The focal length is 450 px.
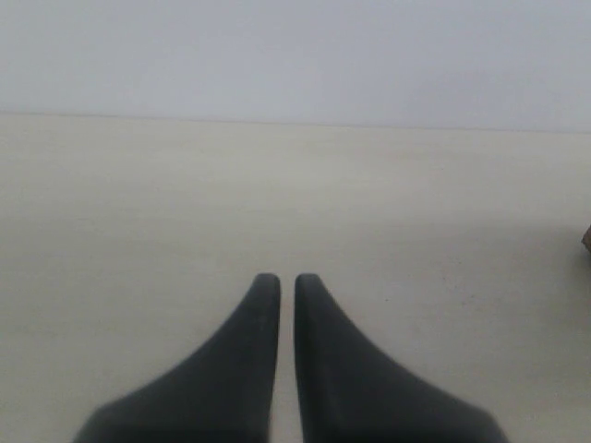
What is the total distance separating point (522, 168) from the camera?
543 millimetres

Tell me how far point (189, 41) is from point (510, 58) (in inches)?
14.83

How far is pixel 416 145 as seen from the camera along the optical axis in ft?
1.908

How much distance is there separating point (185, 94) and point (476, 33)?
1.151ft

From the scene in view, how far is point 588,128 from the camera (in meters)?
0.609

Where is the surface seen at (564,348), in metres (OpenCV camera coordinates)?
(0.193, 0.105, 0.328)

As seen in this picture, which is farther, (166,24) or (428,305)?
(166,24)

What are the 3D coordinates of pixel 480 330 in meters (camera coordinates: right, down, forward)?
(0.138, 0.096, 0.339)

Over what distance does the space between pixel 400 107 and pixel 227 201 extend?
0.269 m

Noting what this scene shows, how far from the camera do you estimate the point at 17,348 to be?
1.000 ft

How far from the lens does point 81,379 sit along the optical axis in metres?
0.289

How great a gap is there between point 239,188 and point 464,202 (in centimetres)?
23.6

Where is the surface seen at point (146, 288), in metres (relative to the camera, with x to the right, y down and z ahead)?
(-0.114, 0.068, 0.354)

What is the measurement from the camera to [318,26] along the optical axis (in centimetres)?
51.5

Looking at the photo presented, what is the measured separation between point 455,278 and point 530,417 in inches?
4.77

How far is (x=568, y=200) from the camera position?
0.488 metres

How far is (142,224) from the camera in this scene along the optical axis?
417mm

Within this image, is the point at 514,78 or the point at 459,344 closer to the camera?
the point at 459,344

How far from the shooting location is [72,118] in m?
0.597

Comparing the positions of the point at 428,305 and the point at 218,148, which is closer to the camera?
the point at 428,305

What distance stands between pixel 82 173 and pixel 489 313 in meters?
0.412
